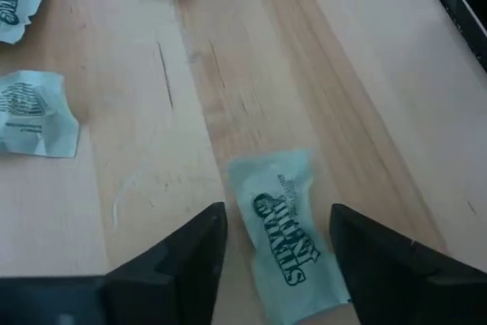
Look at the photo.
What horizontal-and-vertical displacement aligns the gripper with the pale green packet at pixel (300,287) (cm)?
=> The move is 0.7 cm to the right and 1.8 cm down.
How far off is the pale green packet at pixel (300,287) from whoever took this picture (cm)?
=> 10.0 cm, roughly.
